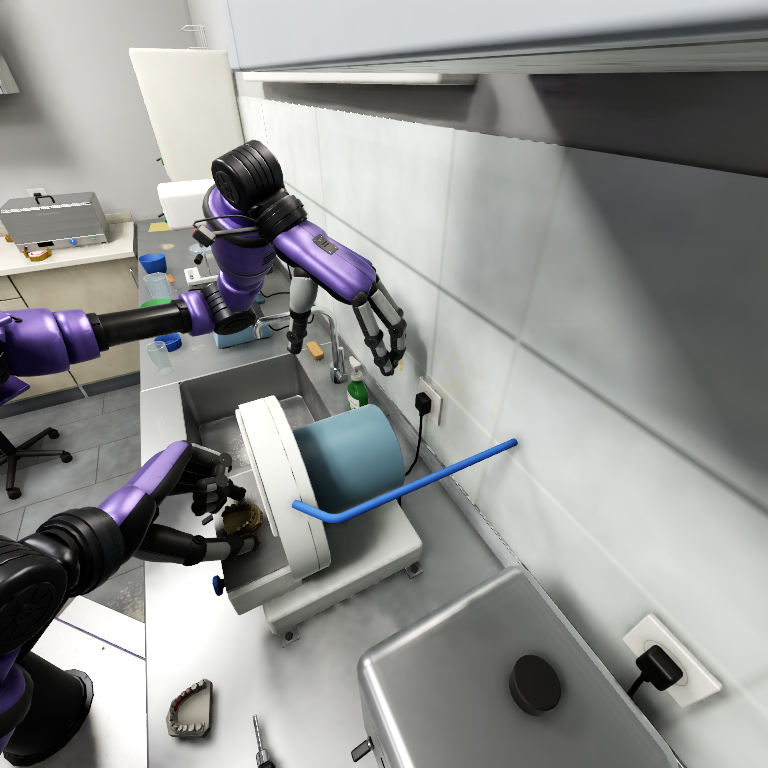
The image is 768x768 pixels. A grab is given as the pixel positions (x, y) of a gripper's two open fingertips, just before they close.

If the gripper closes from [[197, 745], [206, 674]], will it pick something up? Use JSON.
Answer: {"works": true}

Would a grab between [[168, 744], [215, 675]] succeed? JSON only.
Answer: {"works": true}

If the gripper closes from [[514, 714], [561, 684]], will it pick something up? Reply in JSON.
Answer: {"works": true}

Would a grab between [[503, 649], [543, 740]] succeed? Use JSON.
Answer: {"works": true}

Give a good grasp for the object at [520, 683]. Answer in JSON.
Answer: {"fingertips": [[505, 656], [560, 724]]}

